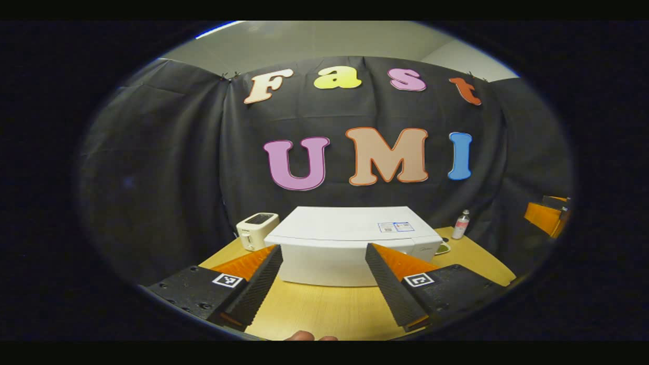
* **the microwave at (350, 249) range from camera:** 35 centimetres
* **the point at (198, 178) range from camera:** 64 centimetres
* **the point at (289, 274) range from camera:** 39 centimetres
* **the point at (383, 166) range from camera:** 68 centimetres
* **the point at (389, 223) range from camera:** 44 centimetres
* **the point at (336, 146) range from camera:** 70 centimetres
